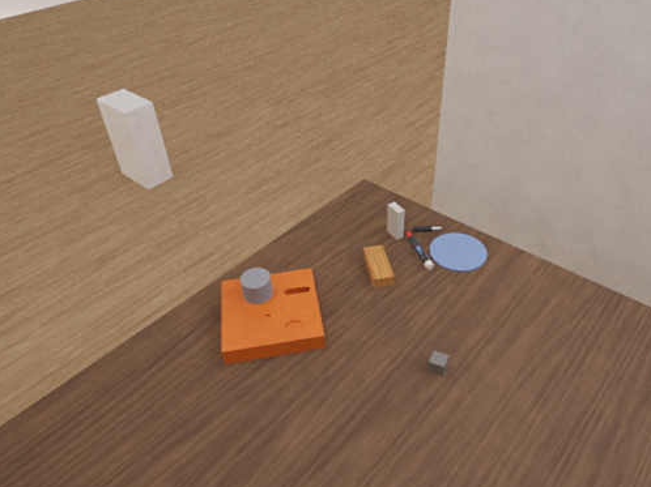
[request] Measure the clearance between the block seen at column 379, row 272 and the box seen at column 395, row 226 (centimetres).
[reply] 4.5
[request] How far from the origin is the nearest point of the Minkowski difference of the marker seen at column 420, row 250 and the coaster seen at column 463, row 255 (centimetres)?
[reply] 0.9
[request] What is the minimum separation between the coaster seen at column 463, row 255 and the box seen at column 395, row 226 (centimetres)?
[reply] 5.3
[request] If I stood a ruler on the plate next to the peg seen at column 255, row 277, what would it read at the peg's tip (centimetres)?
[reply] 3.4
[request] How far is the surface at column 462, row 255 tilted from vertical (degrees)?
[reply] 90
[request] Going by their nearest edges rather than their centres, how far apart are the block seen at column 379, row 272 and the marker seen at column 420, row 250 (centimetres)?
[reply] 5.4
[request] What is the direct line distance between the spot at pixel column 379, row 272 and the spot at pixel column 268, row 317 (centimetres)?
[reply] 19.5
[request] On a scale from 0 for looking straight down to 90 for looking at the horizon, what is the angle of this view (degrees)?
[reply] 50
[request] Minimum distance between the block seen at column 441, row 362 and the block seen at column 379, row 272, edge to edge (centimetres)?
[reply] 15.7
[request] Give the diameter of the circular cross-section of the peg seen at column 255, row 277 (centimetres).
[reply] 4.5
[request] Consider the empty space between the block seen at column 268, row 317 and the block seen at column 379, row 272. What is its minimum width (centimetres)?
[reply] 9.5
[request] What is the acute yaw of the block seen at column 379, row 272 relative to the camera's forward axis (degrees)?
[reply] 7
